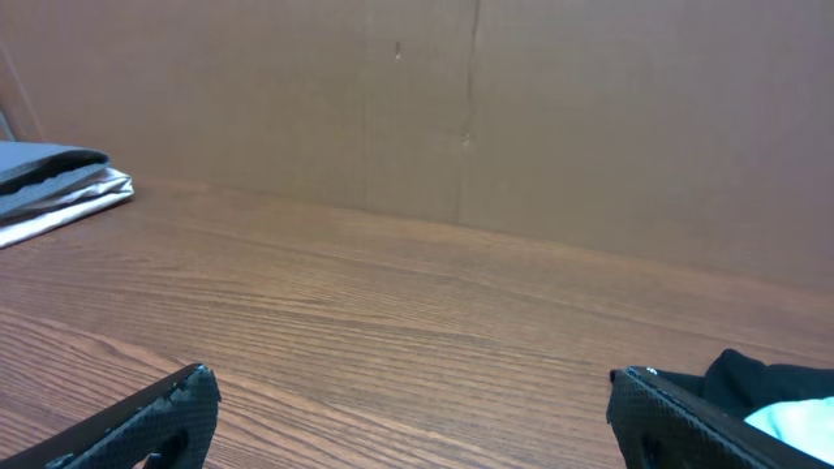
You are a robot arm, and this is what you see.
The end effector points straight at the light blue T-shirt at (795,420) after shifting 27 cm to the right and 17 cm down.
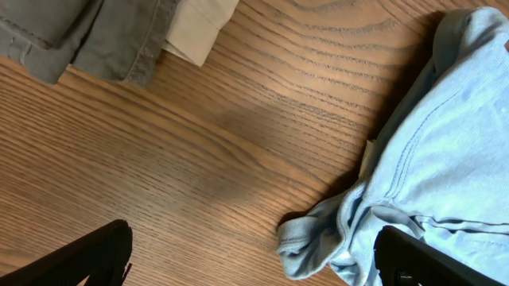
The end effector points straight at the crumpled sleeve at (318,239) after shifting 5 cm to the right and 9 cm down.
